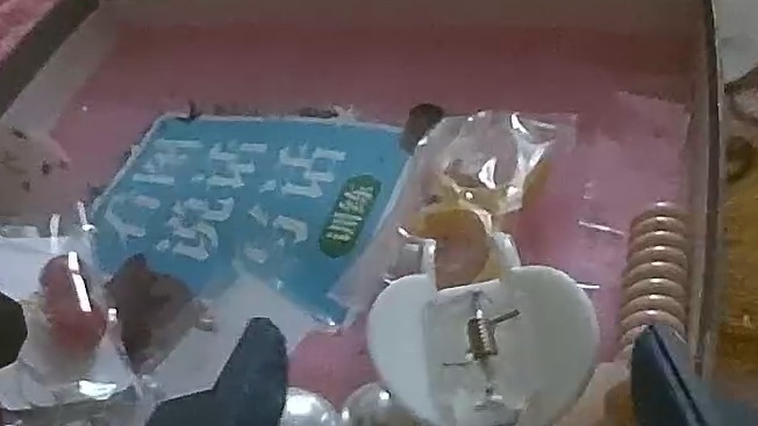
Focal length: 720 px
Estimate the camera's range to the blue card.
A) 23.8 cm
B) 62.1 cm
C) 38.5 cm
A) 23.8 cm

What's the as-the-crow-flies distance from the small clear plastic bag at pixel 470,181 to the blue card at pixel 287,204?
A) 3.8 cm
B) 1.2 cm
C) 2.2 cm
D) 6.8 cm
D) 6.8 cm

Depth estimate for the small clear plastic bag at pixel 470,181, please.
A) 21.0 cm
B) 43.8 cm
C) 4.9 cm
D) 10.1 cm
A) 21.0 cm

